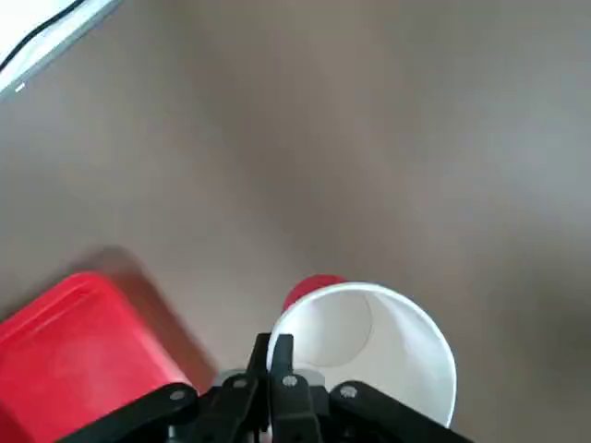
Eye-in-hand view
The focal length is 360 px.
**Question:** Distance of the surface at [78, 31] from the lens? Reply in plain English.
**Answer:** I'd say 0.352 metres.

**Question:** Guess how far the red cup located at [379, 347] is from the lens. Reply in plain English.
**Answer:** About 0.185 metres.

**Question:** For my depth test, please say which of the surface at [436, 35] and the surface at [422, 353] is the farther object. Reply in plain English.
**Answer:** The surface at [436, 35], I'd say.

